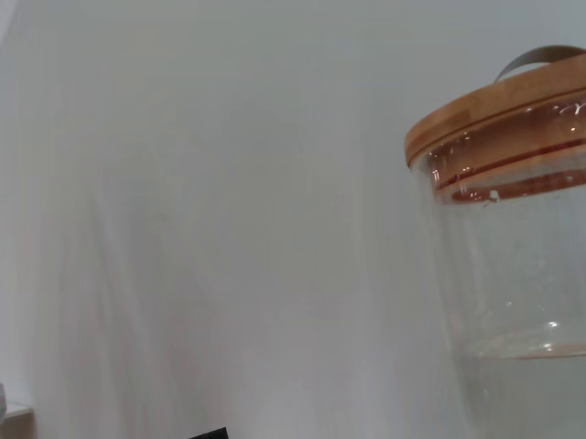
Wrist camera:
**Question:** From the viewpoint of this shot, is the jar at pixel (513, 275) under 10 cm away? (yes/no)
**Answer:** no

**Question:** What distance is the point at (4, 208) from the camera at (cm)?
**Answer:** 85.5 cm

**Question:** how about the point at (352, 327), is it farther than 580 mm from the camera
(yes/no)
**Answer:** no

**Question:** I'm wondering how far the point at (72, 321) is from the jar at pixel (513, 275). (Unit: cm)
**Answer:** 58.7 cm

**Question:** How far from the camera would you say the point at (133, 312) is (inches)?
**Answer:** 23.3 in

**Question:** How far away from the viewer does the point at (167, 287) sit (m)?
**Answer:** 0.543 m

